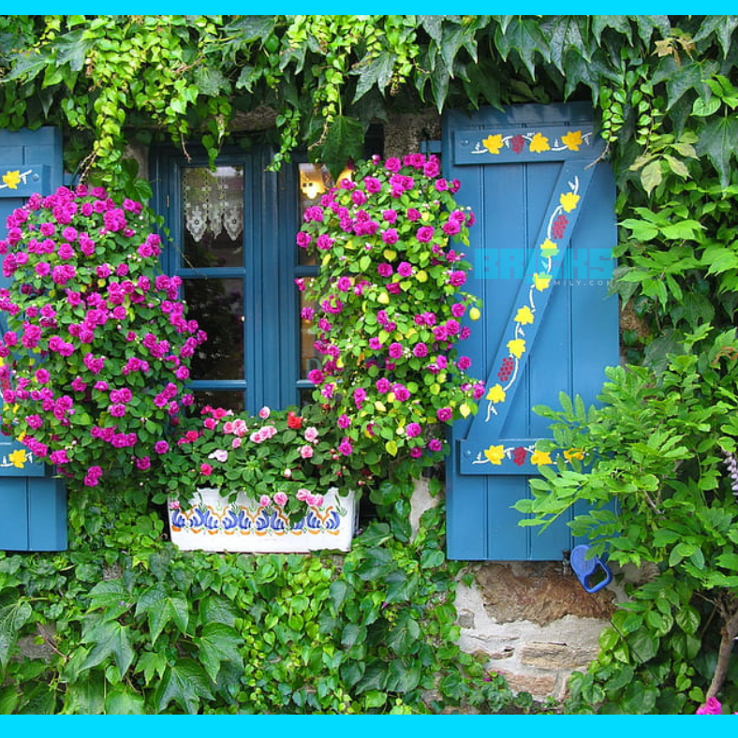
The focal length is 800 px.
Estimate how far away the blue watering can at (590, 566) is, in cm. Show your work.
Edge pixels: (575, 546), (602, 590)
True span ~ 17.7 cm
Span in pixels = sqrt((602 - 575)**2 + (590 - 546)**2) = 52 px
Depth = focal length * true span / span in pixels = 800 * 17.7 / 52 = 272.3 cm
